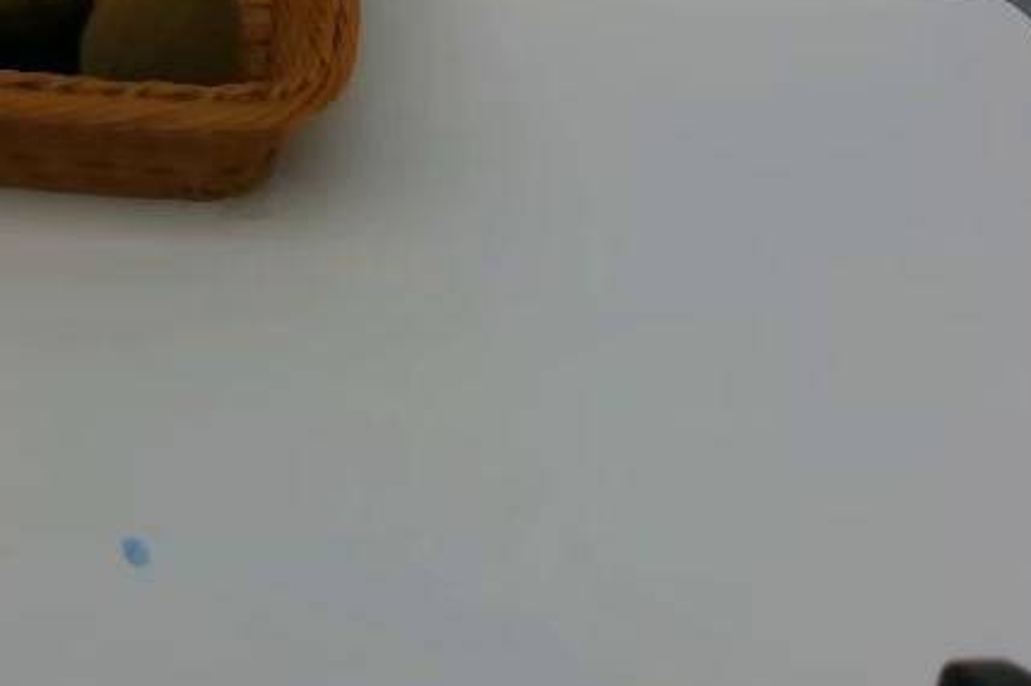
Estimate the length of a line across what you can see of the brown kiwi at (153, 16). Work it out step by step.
Physical size ≈ 5.7 cm
Edge pixels: (92, 16), (239, 16)
Size in pixels = 239 − 92 = 147 px
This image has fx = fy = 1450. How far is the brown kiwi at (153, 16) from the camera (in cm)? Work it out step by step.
Distance = focal length × physical size ÷ size in pixels = 1450 × 5.7 ÷ 147 = 56.2 cm
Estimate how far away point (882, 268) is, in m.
0.58
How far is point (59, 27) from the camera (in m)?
0.57
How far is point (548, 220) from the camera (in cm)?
59.5
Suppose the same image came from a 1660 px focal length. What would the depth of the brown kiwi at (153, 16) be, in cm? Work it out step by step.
Distance = focal length × physical size ÷ size in pixels = 1660 × 5.7 ÷ 147 = 64.4 cm
